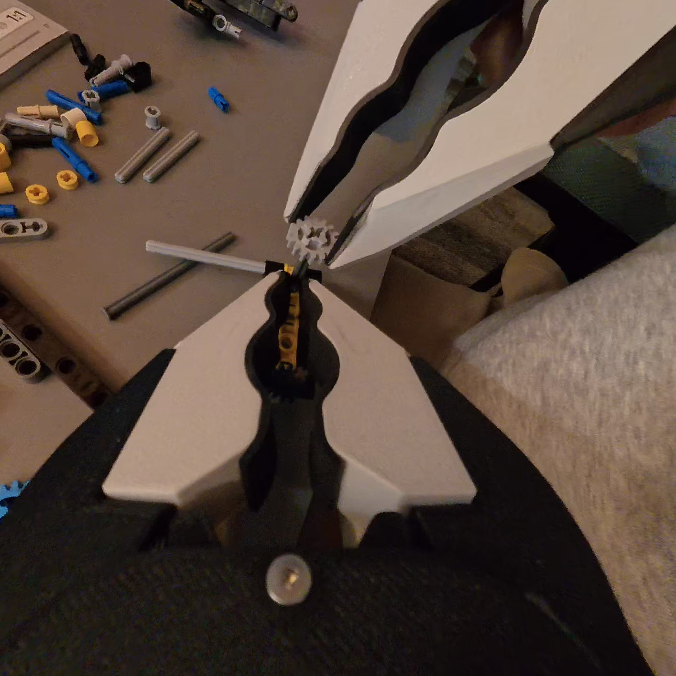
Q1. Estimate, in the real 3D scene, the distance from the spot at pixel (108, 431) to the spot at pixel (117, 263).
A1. approx. 0.097 m

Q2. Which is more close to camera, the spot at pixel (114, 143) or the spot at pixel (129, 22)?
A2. the spot at pixel (114, 143)

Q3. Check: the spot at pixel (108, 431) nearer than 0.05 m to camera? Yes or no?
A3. no

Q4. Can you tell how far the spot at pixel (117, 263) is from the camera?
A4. approx. 0.143 m

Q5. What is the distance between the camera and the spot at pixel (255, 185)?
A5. approx. 0.185 m

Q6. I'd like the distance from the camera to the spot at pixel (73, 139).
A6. approx. 0.155 m

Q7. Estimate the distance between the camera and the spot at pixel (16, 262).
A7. approx. 0.128 m

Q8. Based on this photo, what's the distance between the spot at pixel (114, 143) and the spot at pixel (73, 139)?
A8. approx. 0.017 m

